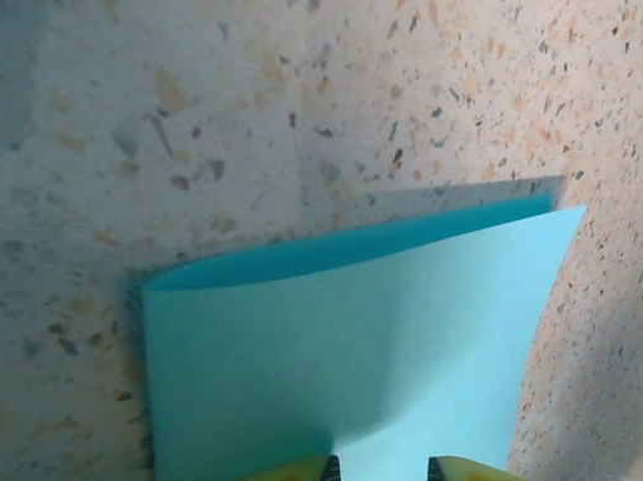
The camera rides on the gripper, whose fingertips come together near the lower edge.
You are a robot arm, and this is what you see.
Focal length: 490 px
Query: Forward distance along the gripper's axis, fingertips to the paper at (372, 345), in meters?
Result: 0.009
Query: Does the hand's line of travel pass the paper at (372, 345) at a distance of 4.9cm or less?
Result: yes
